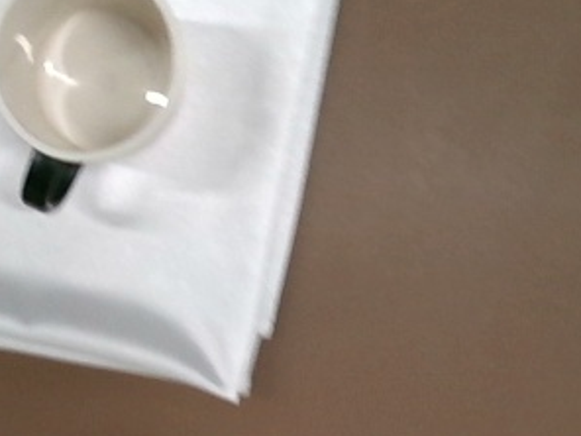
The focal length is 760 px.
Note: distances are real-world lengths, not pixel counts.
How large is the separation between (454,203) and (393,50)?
0.313ft

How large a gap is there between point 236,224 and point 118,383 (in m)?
0.121

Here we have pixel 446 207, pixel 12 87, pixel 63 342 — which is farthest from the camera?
pixel 446 207

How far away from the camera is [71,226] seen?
441mm

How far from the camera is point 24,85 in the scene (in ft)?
1.355

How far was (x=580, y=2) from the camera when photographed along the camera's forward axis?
470 millimetres

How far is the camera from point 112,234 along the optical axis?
1.453 feet

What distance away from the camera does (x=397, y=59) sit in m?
0.462

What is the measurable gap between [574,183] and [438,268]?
9.2 centimetres

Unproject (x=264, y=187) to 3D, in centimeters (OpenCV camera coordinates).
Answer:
(-1.6, -1.7, 45.1)

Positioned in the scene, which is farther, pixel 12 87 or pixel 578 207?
pixel 578 207

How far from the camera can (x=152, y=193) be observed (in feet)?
1.463

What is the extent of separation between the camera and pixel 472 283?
0.470m

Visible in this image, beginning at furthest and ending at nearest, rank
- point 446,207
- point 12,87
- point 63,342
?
1. point 446,207
2. point 63,342
3. point 12,87

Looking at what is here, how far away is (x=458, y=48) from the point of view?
0.464m

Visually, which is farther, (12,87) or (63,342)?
(63,342)

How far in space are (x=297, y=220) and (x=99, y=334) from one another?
0.136m

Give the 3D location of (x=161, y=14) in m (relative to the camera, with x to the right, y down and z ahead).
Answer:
(-0.063, -0.097, 0.373)

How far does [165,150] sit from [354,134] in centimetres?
11.0

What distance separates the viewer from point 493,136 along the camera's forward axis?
0.468 metres

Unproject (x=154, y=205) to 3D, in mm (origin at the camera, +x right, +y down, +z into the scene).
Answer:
(-81, -7, 446)

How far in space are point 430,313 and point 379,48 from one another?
0.158 meters

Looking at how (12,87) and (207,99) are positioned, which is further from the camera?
(207,99)
